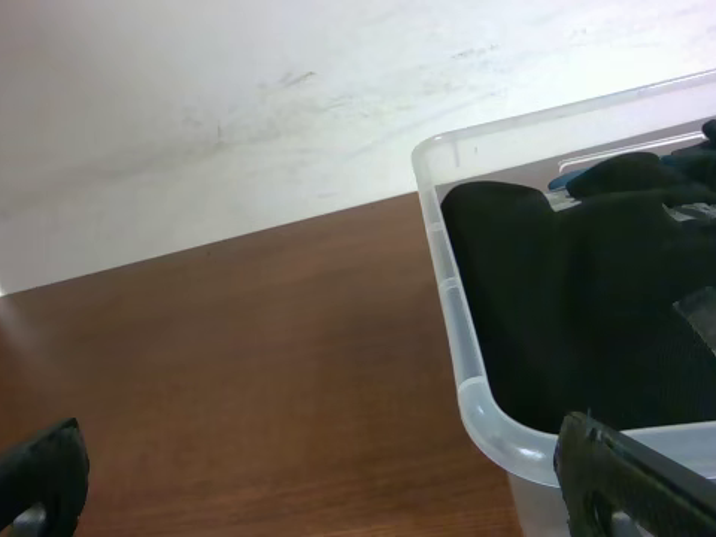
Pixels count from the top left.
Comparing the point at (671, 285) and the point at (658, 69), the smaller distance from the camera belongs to the point at (671, 285).
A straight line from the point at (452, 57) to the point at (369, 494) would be 47 cm long.
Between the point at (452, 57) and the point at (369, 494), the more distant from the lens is the point at (452, 57).
